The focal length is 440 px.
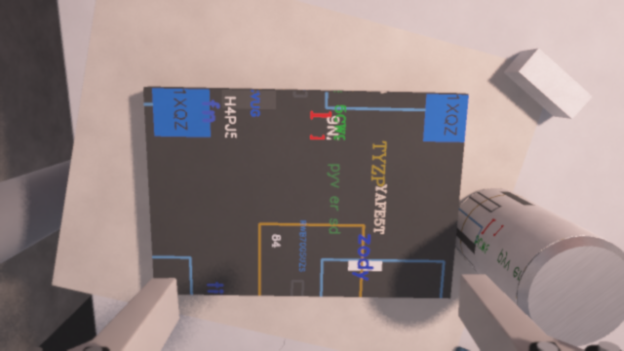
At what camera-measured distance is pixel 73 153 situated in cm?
34.5

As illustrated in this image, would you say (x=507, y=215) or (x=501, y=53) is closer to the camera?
(x=507, y=215)

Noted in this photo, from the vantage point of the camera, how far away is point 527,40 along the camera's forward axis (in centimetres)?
33.2

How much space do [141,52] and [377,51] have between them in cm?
17.6

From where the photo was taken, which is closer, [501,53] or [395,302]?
[501,53]

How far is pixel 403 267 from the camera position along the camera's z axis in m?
0.337

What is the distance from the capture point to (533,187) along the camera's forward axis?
1.165ft

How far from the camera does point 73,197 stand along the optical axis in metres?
0.352

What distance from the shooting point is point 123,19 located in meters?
0.325

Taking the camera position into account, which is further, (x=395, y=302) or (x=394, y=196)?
(x=395, y=302)

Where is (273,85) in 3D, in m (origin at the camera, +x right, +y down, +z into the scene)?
(-0.029, -0.068, 0.336)

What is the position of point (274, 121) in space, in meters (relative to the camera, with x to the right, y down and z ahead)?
(-0.027, -0.038, 0.314)

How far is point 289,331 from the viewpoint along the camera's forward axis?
0.377 meters

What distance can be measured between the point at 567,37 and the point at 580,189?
0.119 metres

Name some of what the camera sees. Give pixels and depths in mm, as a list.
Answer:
- book (304,190): 324 mm
- can (544,264): 237 mm
- block (547,84): 314 mm

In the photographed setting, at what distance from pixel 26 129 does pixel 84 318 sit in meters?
0.574

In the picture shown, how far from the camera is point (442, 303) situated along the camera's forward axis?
374mm

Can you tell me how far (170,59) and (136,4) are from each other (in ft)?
0.147
